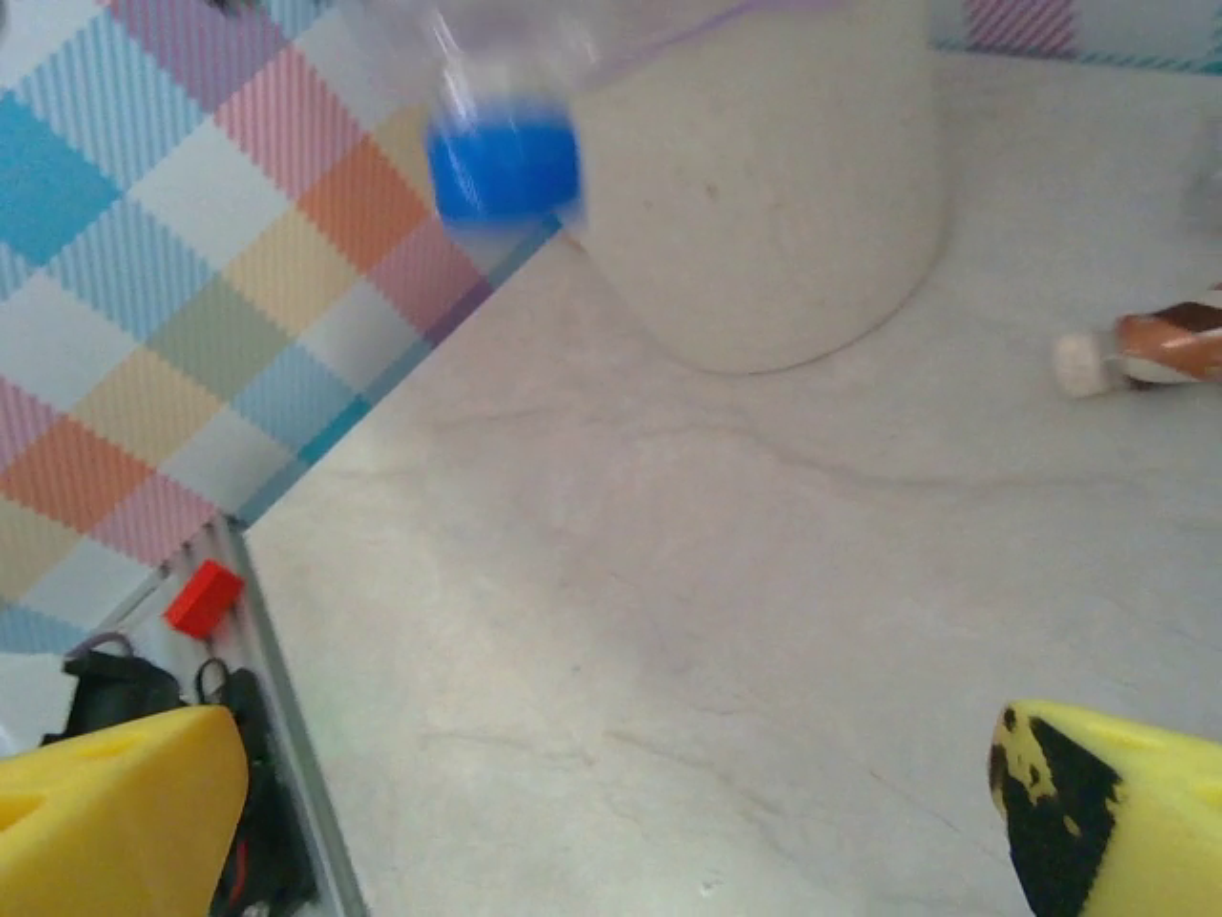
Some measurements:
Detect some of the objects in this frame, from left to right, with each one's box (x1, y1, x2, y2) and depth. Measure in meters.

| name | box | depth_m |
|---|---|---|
| red block | [164, 560, 244, 640] | 0.627 |
| beige cylindrical container | [577, 0, 947, 373] | 0.367 |
| brown and white tube | [1054, 285, 1222, 397] | 0.332 |

